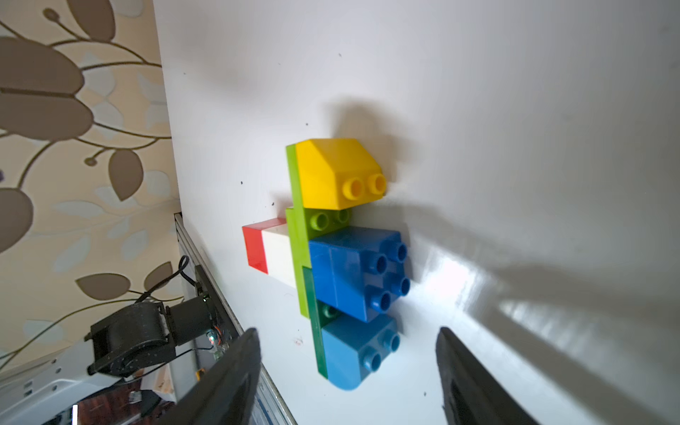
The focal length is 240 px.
Prompt: Tell me the horizontal and vertical moves to align the end effector with the blue brick at pixel (357, 255). [cm] Answer in a sentence.
Response: To aim the arm at the blue brick at pixel (357, 255), jog it 0.1 cm right and 2.9 cm up.

Prompt: In the tool frame, what is the left/right and up/down move toward the yellow brick at pixel (343, 182)? [cm] Answer in a sentence.
Response: Depth aside, aligning with the yellow brick at pixel (343, 182) needs a move of 0.5 cm left and 5.4 cm up.

Prompt: Quick check: fingertips to the yellow brick at pixel (343, 182), along the approach axis, how far? [cm] Answer in a sentence.
Response: Counting only the direction the gripper points, the yellow brick at pixel (343, 182) is ahead of the jaw tips by 3.0 cm.

